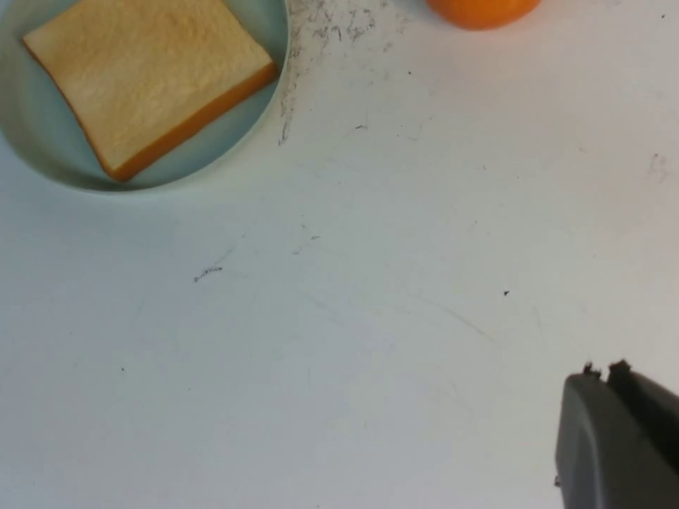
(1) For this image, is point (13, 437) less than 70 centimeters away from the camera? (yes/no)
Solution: yes
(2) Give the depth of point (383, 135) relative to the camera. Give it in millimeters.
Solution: About 380 millimeters from the camera.
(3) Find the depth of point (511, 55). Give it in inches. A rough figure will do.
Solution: That's 15 inches.
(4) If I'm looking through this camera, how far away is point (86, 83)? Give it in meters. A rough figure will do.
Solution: Maybe 0.38 meters.
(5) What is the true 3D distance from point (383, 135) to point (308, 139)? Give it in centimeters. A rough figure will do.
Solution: ~5 centimeters
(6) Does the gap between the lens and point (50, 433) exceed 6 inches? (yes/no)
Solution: yes
